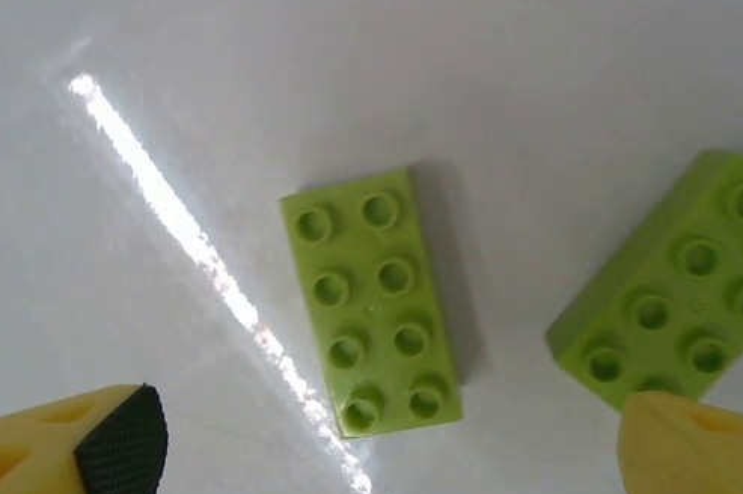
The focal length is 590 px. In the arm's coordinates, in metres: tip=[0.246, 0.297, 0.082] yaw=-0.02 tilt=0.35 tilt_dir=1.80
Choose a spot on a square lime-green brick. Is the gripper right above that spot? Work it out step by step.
Square lime-green brick: at (731, 246)
Where the gripper would land: (407, 314)
Gap right in the picture ≈ 0.073 m
Gap up in the picture ≈ 0.019 m
Picture right, in the arm's axes = (cos(yaw), sin(yaw)) = (cos(-0.02), sin(-0.02)) = (1.000, -0.020)
Picture up, in the arm's axes = (-sin(yaw), cos(yaw)) = (0.020, 1.000)
Move = gap right × picture right + gap up × picture up = 0.073 × (1.000, -0.020) + 0.019 × (0.020, 1.000) = (0.073, 0.018) m
New position = tip + move = (0.246, 0.297) + (0.073, 0.018) = (0.319, 0.315) m
Length of the move = √(0.073² + 0.018²) = 0.075 m
Lined up (within 0.02 m)? 0.075 ≥ 0.02, so no
